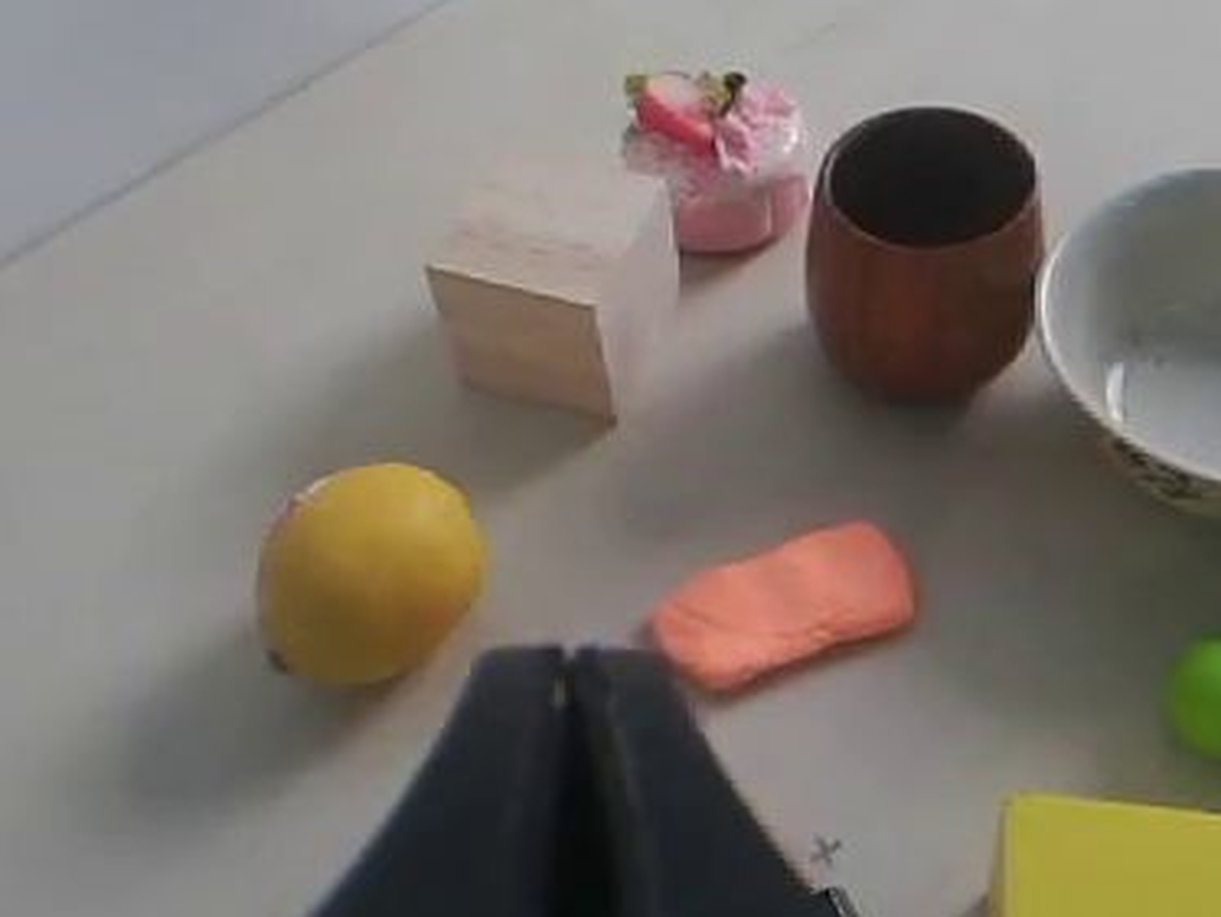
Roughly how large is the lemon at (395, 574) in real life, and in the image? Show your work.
Real size: about 6.3 cm
Opposite edges: (259, 574), (481, 574)
Size in pixels = 481 - 259 = 222 px
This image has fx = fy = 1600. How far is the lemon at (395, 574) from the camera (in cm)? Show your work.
Distance = focal length * real size / size in pixels = 1600 * 6.3 / 222 = 45.4 cm
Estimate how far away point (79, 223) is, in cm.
64.1
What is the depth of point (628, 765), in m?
0.10
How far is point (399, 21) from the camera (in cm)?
69.9
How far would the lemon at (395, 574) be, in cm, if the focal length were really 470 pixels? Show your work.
Distance = focal length * real size / size in pixels = 470 * 6.3 / 222 = 13.3 cm
